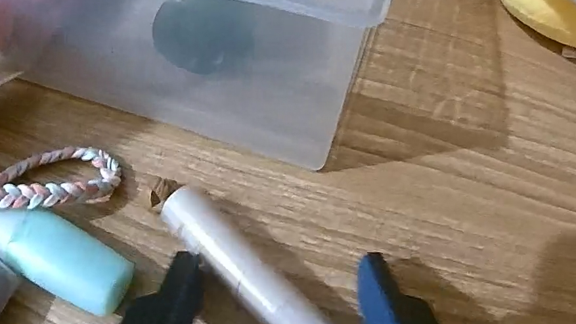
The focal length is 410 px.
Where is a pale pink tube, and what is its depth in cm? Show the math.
Position in the image: (190, 215)
Endpoints: (248, 308), (281, 275)
Span in pixels = √((281 - 248)² + (308 - 275)²) = 47 px
Physical span ≈ 1.4 cm
Depth = focal length · physical span / span in pixels = 410 · 1.4 / 47 = 12.2 cm
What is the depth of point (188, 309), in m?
0.094
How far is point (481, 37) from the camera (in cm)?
21.2
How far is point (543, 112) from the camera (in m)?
0.178
